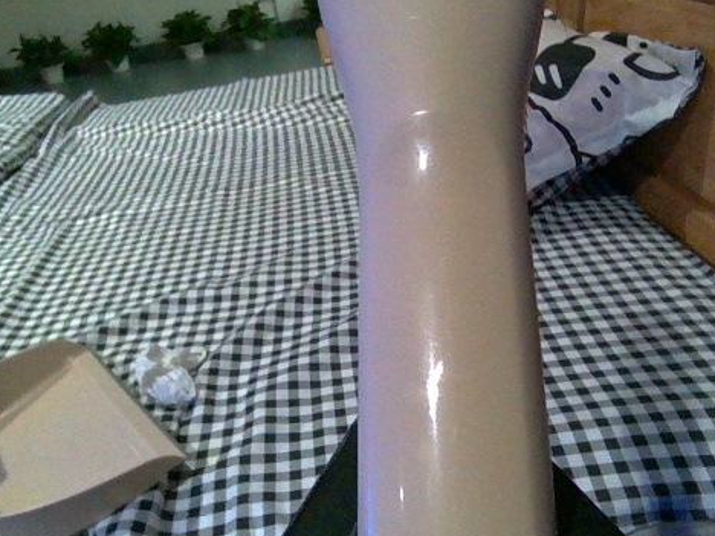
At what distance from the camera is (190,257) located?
0.852 metres

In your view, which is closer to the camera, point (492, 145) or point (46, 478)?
point (492, 145)

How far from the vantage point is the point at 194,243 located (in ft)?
2.908

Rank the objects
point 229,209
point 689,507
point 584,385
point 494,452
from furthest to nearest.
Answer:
1. point 229,209
2. point 584,385
3. point 689,507
4. point 494,452

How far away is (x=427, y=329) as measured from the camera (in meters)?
0.075

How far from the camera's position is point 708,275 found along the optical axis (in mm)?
641

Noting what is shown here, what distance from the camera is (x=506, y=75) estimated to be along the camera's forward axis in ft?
0.292

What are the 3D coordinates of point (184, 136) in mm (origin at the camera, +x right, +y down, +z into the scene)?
(-365, -277, 1312)

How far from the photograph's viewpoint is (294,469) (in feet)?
1.650

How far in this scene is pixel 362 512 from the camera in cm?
7.2

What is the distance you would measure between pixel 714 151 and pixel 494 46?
71.6cm

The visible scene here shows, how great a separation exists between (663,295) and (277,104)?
3.302ft

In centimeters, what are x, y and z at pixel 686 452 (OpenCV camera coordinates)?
(25.6, 14.4, 45.5)

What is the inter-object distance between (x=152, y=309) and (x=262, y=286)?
0.443ft

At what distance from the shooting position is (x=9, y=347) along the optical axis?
72.6 centimetres

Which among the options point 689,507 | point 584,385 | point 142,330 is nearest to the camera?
point 689,507

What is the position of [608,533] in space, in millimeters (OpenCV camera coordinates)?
(30, 32, 70)

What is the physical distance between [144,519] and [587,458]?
347mm

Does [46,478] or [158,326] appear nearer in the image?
[46,478]

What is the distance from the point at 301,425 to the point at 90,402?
0.218 meters

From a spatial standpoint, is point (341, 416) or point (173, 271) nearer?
point (341, 416)

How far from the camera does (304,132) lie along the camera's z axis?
1.232m
